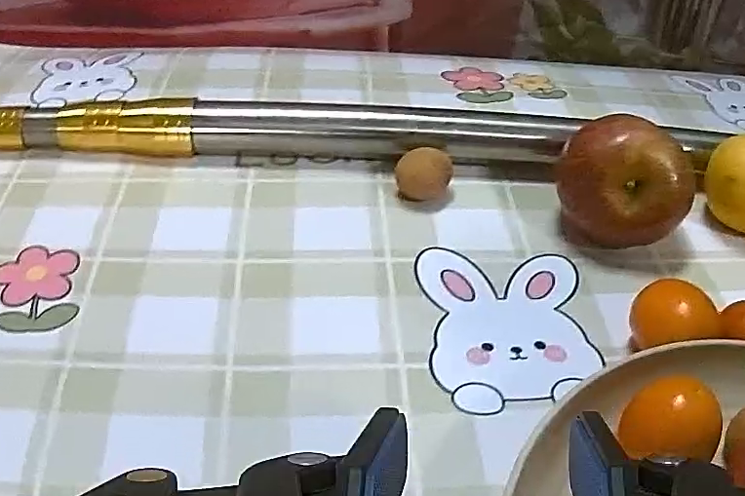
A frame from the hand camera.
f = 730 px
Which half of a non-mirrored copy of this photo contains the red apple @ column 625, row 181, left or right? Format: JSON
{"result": "right"}
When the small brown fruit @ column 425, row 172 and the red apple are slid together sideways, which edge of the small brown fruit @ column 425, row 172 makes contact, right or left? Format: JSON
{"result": "right"}
